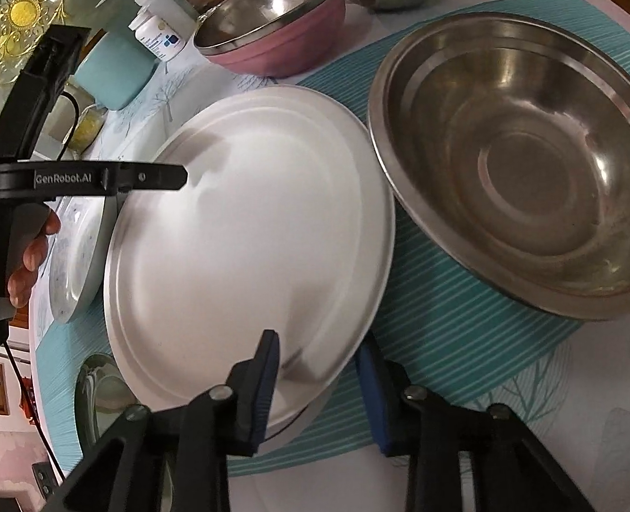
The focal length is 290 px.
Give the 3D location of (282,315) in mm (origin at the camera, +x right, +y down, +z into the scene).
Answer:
(-16, 29, 138)

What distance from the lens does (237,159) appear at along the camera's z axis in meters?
0.18

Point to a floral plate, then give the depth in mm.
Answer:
[75,259], 276 mm

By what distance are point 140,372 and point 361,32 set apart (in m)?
0.30

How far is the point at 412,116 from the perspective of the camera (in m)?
0.10

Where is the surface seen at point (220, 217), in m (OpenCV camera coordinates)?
(-0.060, -0.025, 0.175)

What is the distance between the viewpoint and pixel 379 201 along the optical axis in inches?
4.83

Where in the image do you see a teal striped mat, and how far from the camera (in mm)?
(434, 329), 115 mm

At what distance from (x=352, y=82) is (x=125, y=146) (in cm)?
29.9

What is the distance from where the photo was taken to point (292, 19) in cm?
13.0

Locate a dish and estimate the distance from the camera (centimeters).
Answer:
(98,390), 18.8 centimeters

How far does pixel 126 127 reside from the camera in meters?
0.32

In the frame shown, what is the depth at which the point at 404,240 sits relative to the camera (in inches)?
5.16

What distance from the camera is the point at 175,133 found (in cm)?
20.4

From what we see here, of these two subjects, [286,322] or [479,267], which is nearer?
[479,267]

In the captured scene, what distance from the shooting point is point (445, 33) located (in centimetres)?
9.8

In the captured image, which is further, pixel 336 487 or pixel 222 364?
pixel 222 364

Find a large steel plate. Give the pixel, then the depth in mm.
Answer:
[532, 181], 110 mm

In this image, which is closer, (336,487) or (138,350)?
(336,487)

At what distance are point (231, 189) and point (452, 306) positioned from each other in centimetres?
14.5

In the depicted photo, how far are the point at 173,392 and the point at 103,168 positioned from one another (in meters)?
0.14
